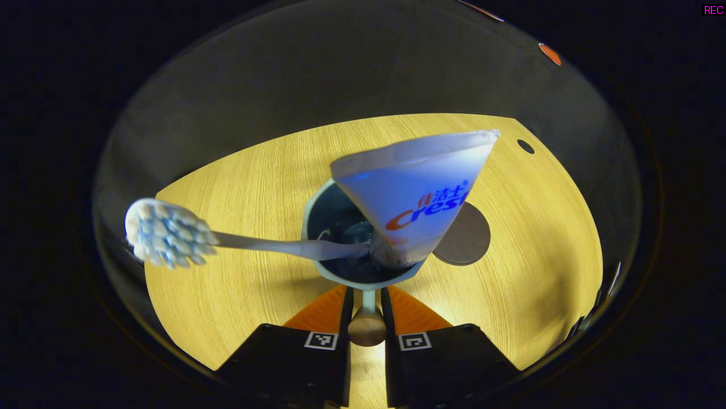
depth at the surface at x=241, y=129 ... 26.0 cm.
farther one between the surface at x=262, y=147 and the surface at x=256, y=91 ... The surface at x=262, y=147.
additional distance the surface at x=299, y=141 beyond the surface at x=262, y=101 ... 8.0 cm.
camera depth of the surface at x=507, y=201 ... 22.8 cm.
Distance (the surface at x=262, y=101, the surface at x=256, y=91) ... 2.8 cm.
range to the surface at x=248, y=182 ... 26.5 cm.
